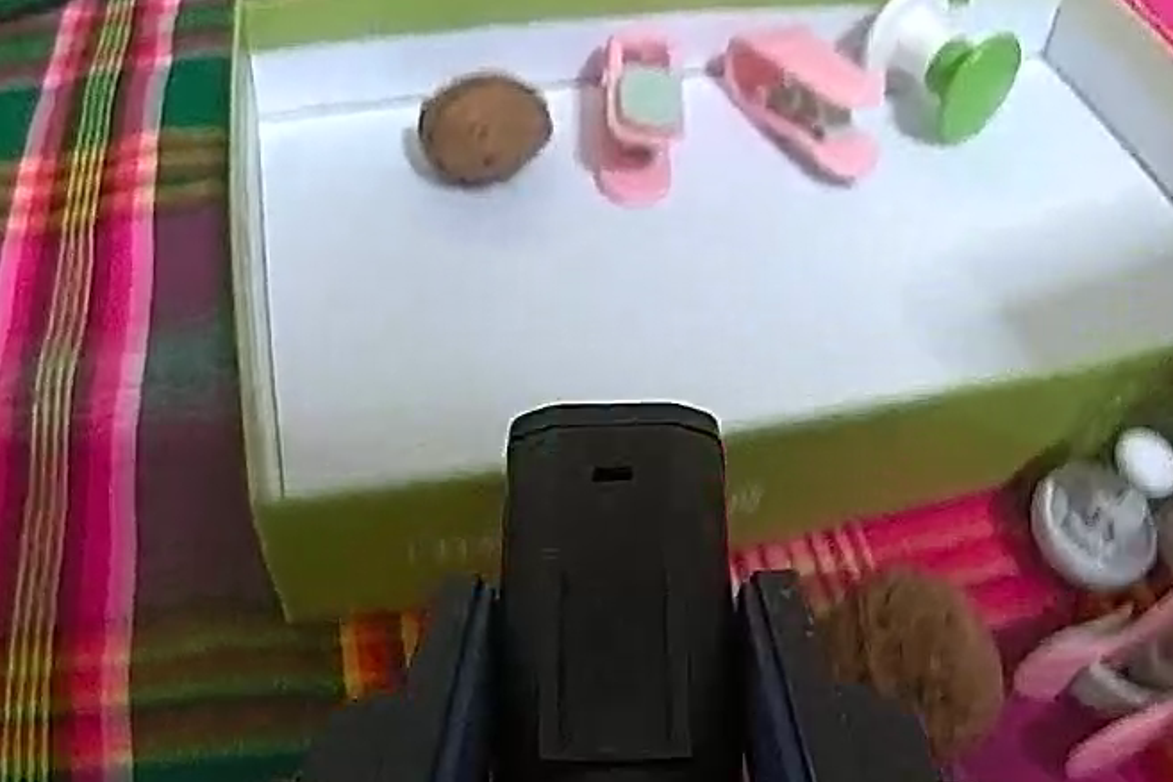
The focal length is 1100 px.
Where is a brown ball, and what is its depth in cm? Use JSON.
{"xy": [906, 629], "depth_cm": 15.5}
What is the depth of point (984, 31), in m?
0.31
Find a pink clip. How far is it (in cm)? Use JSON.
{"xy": [788, 81], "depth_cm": 26.2}
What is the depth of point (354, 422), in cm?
20.5
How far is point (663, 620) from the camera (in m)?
0.11
